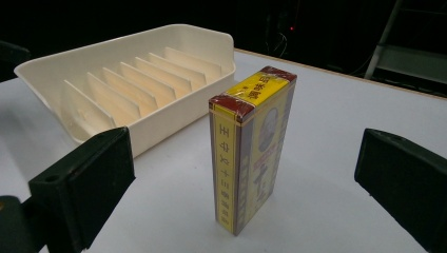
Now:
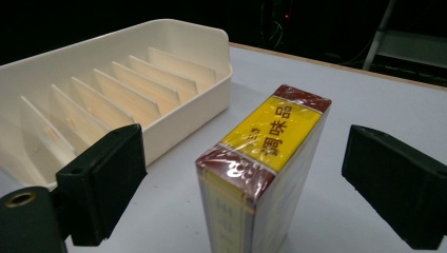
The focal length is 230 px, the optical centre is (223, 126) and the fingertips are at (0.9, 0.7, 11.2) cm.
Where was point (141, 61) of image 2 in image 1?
[160, 58]
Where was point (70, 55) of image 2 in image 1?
[92, 52]
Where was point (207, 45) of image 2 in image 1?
[215, 47]
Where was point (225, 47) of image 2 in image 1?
[230, 49]
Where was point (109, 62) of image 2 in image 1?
[133, 57]
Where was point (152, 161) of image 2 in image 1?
[166, 137]
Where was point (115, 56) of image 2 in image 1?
[138, 53]
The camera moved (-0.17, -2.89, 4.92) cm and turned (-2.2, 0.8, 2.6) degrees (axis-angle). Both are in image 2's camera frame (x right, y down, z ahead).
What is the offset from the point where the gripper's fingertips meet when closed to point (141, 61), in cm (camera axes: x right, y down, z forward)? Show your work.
Match in image 1: (160, 58)
Lens distortion: small
With the camera's turn undone = (160, 58) rotated by (2.2, -0.8, -2.6) degrees = (152, 51)
Parallax in x = 152 - 141 = 11 px
Pixels from centre = 152 - 223 = -71 px
Depth = (focal length * move right - pixels from centre * move ahead) / parallax = (230 * (-0.17) - (-71) * 4.92) / 11 = (-39.1 - (-349.32)) / 11 = 310.22 / 11 = 28.2 cm
Right of the camera = (x - centre x) * depth / focal length = (141 - 223) * 28.2 / 230 = -10.1 cm
Down from the camera = (y - centre y) * depth / focal length = (61 - 126) * 28.2 / 230 = -8.0 cm
Offset = (right, down, depth) - fingertips = (-10.1, -8.0, 28.2) - (0.9, 0.7, 11.2) = (-11.0, -8.7, 17.0) cm
Is that point where the fingertips would close? no
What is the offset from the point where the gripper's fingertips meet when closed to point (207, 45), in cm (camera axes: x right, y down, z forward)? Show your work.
Match in image 1: (215, 47)
Lens distortion: small
With the camera's turn undone = (215, 47) rotated by (2.2, -0.8, -2.6) degrees = (208, 37)
Parallax in y = 37 - 45 = -8 px, too small to triangulate
Depth by eye ≈ 28.2 cm
Right of the camera = (x - centre x) * depth / focal length = (207 - 223) * 28.2 / 230 = -2.0 cm
Down from the camera = (y - centre y) * depth / focal length = (45 - 126) * 28.2 / 230 = -9.9 cm
Offset = (right, down, depth) - fingertips = (-2.0, -9.9, 28.2) - (0.9, 0.7, 11.2) = (-2.9, -10.6, 17.0) cm
Is that point where the fingertips would close? no
